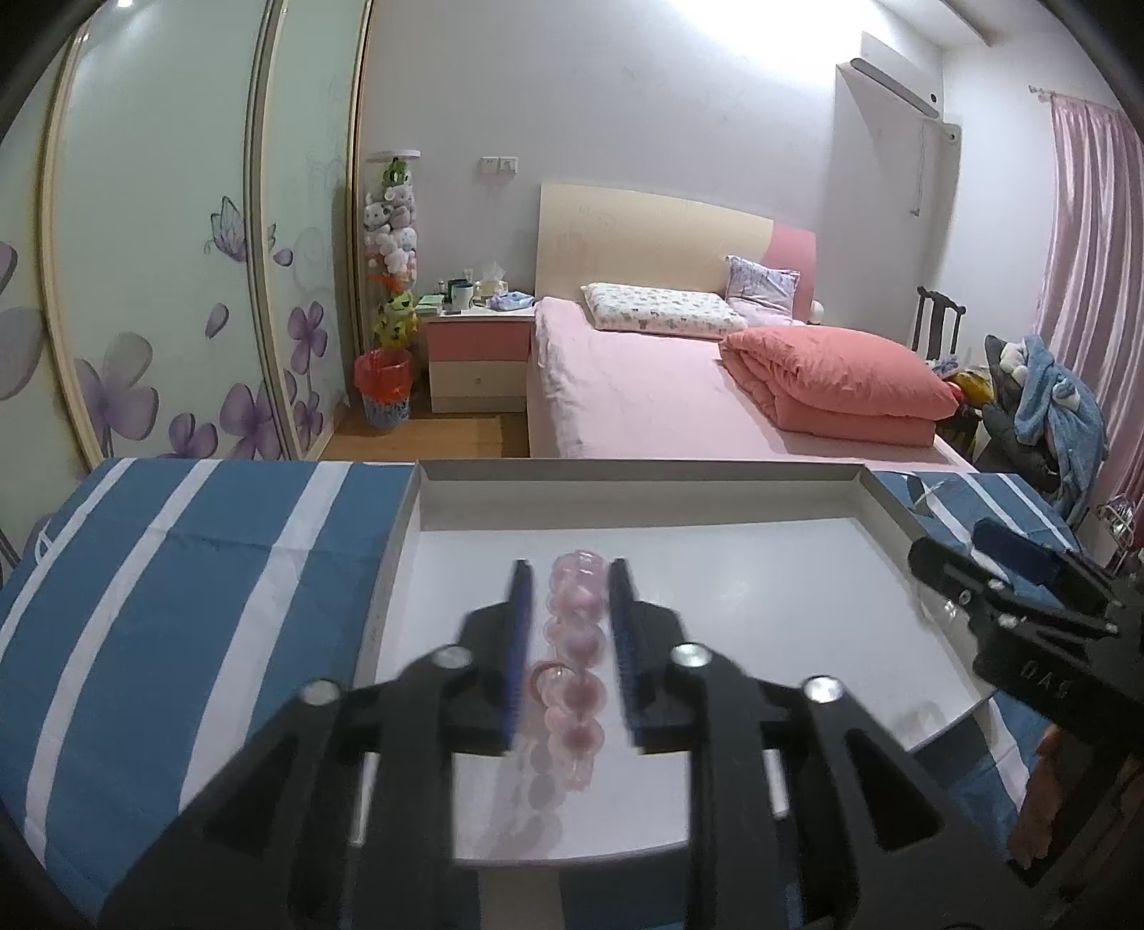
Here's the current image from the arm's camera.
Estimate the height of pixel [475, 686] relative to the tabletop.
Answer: Around 3.9 inches
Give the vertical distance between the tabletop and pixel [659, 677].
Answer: Around 4.1 inches
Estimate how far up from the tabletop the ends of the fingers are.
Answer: Around 2.8 inches
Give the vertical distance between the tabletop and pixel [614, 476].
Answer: Around 0.9 inches
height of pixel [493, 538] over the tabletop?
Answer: Around 0.0 inches
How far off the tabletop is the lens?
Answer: Around 6.8 inches
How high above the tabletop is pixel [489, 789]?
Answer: Around 0.0 inches
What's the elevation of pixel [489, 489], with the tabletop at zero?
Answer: Around 0.7 inches
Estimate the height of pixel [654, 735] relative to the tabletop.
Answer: Around 4.1 inches
